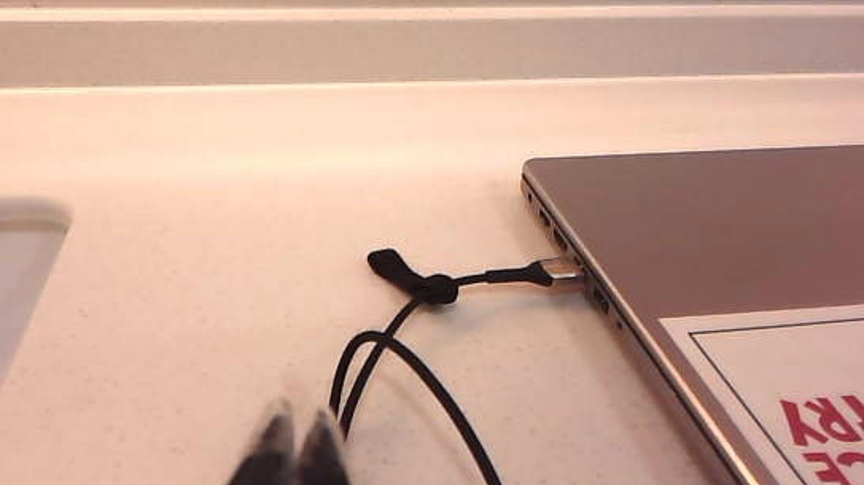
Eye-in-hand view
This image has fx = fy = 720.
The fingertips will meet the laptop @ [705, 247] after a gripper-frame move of 150 mm to the right, 105 mm down and 186 mm forward.
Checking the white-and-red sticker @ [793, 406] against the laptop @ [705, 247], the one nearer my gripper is the white-and-red sticker.
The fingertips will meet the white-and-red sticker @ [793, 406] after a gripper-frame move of 141 mm to the right, 101 mm down and 97 mm forward.
